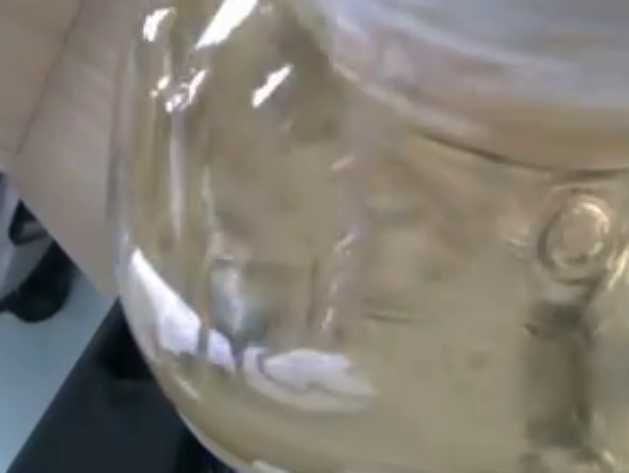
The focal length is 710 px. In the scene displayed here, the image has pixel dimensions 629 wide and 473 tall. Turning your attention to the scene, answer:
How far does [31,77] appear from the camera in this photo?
2.110 feet

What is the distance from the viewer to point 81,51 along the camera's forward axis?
0.631 meters

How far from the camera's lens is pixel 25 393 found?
72.14 inches

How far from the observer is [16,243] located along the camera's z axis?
1.607m

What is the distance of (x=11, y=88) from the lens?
63.8 centimetres

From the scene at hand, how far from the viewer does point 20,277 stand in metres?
1.638

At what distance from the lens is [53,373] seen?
1.757 meters

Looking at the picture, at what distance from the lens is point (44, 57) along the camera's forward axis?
0.641 m
